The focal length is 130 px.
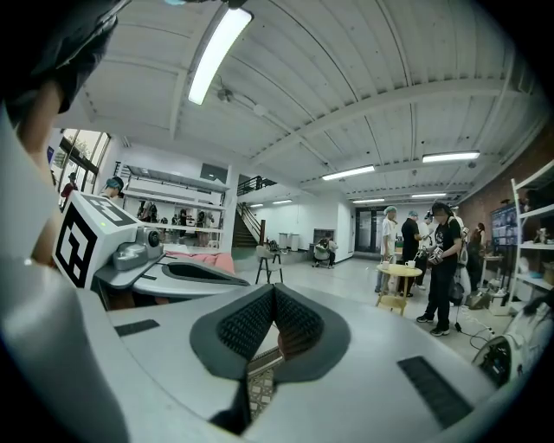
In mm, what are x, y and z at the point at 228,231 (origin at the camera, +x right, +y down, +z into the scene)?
(-1070, 264, 2890)

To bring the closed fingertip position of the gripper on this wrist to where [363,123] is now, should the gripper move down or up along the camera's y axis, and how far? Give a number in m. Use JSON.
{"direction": "up", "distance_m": 1.667}

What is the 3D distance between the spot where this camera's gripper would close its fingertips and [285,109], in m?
2.407

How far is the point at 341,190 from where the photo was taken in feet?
16.540

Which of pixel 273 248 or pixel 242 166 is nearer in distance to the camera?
pixel 242 166

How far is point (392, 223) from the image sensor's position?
201.4cm

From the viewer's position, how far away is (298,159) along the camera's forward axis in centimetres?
318.8

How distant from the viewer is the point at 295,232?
5905 millimetres

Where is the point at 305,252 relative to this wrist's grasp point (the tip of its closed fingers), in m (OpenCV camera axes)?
(1.237, 1.303, 5.219)

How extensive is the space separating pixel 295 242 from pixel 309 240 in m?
0.636

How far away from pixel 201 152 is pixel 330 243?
14.880ft

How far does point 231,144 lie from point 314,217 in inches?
162.75

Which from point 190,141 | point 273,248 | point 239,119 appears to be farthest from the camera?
point 273,248

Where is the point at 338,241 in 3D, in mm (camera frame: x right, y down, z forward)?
(2397, 845, 4728)

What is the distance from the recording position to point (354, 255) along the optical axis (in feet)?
18.789

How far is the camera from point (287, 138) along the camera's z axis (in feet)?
7.574

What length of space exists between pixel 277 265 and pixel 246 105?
2.863 m

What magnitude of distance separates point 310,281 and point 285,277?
63.3cm

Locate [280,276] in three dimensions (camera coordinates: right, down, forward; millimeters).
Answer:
(104, 1385, 3053)

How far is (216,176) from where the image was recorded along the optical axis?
7365mm

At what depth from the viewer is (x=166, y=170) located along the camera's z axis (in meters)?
1.668

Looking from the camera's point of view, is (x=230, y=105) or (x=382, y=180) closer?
(x=230, y=105)

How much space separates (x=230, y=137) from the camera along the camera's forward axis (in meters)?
2.442

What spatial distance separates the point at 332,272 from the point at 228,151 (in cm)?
440.6

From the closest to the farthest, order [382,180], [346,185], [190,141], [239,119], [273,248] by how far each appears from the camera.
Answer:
[239,119] → [190,141] → [382,180] → [346,185] → [273,248]

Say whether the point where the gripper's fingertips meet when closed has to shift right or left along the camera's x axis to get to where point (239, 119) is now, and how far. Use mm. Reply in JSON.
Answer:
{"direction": "left", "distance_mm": 641}
